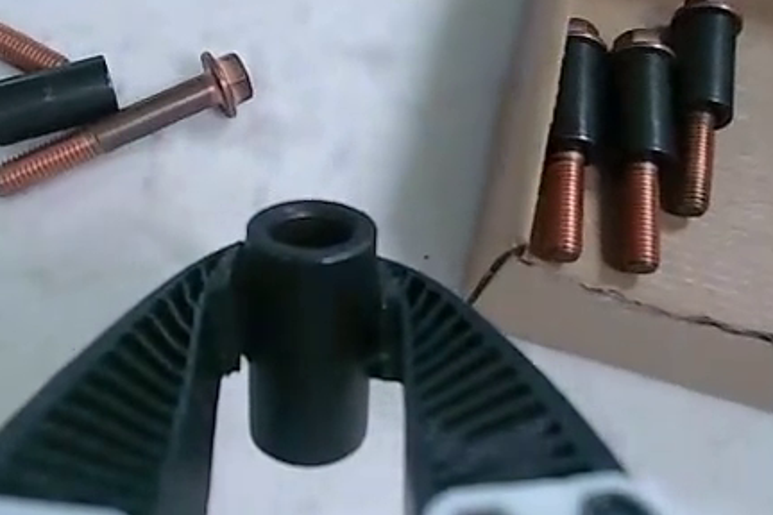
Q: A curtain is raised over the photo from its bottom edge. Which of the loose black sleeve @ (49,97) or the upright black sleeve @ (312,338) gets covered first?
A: the upright black sleeve
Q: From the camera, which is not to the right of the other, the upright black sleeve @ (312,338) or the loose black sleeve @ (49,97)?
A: the loose black sleeve
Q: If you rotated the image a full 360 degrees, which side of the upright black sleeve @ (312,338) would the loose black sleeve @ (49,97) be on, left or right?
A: left
